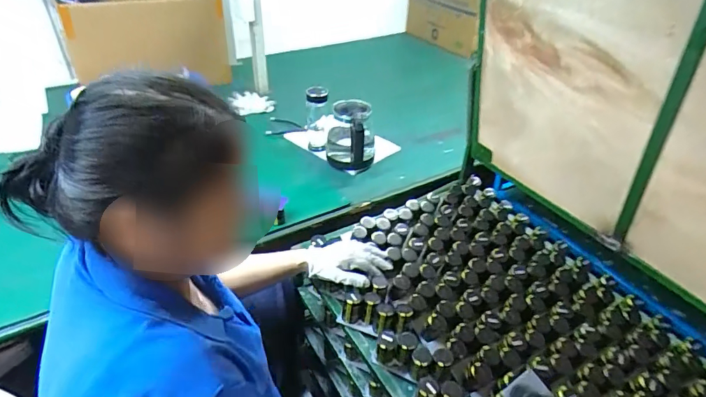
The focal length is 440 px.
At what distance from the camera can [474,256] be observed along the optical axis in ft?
3.14

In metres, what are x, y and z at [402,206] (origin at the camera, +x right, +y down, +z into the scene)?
(0.126, 0.020, 1.102)

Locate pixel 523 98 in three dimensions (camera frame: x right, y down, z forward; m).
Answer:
(0.381, -0.223, 0.978)

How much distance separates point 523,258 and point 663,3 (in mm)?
532

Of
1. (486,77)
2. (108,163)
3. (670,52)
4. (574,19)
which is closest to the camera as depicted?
(108,163)

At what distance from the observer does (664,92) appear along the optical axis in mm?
685

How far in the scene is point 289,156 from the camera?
137.4 centimetres

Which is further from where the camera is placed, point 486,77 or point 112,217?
point 486,77

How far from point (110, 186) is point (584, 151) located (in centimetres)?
86.8

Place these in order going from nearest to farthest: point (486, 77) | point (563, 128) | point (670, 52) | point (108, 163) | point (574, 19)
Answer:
point (108, 163), point (670, 52), point (574, 19), point (563, 128), point (486, 77)

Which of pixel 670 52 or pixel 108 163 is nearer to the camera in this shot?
pixel 108 163

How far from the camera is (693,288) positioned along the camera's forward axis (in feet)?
2.61

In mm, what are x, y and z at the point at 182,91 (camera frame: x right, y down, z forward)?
(-174, -108, 445)

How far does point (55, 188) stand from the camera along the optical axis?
1.472 ft

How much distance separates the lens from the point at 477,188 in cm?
117.6

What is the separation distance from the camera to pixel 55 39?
5.360 feet

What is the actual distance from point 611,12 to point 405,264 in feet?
1.88

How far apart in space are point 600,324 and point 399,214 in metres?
0.47

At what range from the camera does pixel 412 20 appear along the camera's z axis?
2508 millimetres

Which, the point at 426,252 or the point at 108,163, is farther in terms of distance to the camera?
the point at 426,252

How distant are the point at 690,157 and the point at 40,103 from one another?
2.03 metres

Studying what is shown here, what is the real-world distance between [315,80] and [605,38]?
1.62 meters

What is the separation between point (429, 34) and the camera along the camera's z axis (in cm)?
260.6
